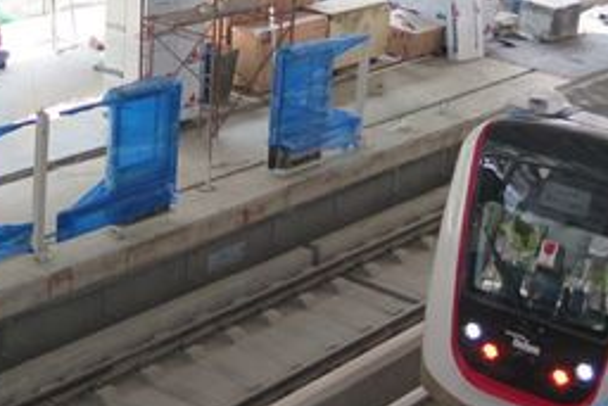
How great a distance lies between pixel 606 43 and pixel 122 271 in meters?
11.9

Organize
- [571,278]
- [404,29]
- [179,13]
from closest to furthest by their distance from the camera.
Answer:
[571,278] → [179,13] → [404,29]

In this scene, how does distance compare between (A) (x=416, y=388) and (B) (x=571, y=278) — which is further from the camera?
(A) (x=416, y=388)

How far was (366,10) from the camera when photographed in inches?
790

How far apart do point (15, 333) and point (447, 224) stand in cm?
434

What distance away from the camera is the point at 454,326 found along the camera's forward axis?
10.8m

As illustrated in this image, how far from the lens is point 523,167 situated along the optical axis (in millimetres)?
10422

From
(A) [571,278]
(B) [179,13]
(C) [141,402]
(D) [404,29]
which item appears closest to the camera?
(A) [571,278]

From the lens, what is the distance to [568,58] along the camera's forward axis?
22.4 m

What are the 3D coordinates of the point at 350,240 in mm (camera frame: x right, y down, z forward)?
(490, 402, 16224)

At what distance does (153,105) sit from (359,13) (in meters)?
6.60

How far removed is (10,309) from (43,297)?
388 mm

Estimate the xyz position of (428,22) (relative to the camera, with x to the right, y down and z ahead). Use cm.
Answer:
(176, -254, 2167)

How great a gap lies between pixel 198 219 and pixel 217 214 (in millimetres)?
243

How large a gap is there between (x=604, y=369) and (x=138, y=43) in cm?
847

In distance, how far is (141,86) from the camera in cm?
1367

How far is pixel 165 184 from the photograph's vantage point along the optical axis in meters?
14.5

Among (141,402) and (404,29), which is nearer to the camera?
(141,402)

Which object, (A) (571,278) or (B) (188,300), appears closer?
(A) (571,278)

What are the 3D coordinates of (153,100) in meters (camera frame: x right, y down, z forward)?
(-1.34, -0.91, 13.81)

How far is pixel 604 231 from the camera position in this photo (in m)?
10.1

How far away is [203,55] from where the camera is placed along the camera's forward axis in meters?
17.4

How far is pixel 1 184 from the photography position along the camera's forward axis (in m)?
15.4
